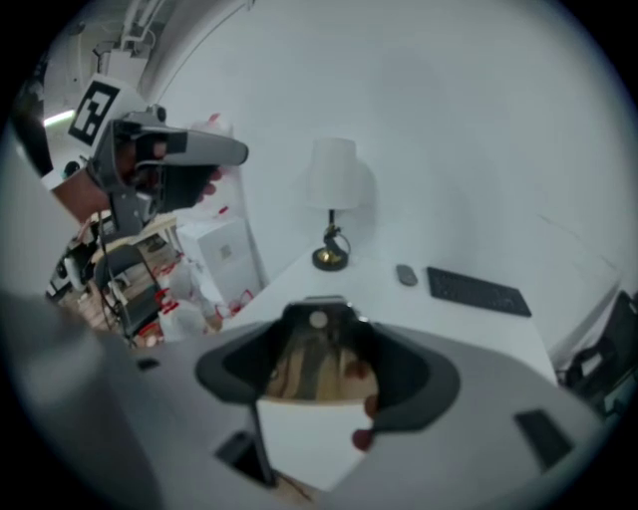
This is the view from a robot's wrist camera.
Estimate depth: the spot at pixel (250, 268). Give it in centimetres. 87.8 centimeters.
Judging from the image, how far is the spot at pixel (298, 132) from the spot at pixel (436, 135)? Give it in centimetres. 44.7 centimeters.
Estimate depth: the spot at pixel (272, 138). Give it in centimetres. 50.3 centimeters.
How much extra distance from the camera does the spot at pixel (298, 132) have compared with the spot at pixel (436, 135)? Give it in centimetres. 16.0 centimeters.
